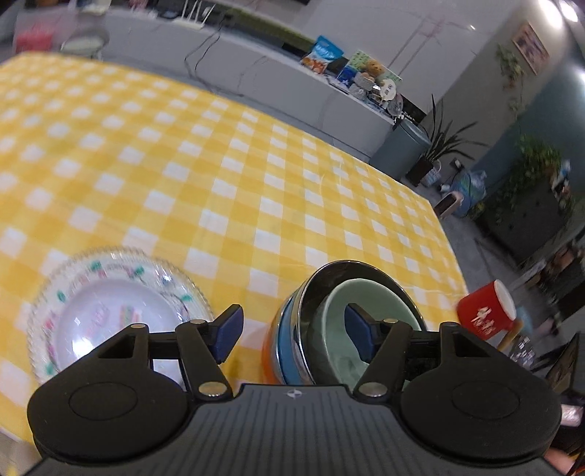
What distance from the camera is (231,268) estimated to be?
0.260 meters

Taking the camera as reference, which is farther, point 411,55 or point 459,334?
point 411,55

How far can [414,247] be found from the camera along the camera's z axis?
474mm

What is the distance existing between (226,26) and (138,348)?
76.00 inches

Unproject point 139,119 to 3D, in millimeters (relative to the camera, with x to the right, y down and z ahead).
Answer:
(-224, -182, 323)

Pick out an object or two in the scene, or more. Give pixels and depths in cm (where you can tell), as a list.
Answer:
- blue bowl [285,336]
- pale green bowl [336,311]
- steel bowl [310,289]: 16.3 cm
- yellow checked tablecloth [219,153]: 35.9 cm
- orange bowl [268,344]
- grey counter [292,88]: 146.3 cm

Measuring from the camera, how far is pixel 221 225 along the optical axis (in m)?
0.285

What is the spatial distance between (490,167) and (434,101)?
0.957 meters

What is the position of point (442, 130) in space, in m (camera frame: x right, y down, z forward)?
(1.171, -0.880, 1.762)

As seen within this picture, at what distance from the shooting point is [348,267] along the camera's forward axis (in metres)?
0.188

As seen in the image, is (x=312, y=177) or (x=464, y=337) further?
(x=312, y=177)

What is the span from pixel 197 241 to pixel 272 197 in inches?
5.20

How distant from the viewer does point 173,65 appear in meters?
1.281

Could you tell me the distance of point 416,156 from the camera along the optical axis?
1.555 meters

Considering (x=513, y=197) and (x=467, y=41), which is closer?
(x=467, y=41)

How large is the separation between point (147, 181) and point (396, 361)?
0.296 metres

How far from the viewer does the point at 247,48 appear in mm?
1263

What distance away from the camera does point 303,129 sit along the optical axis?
1.573 metres
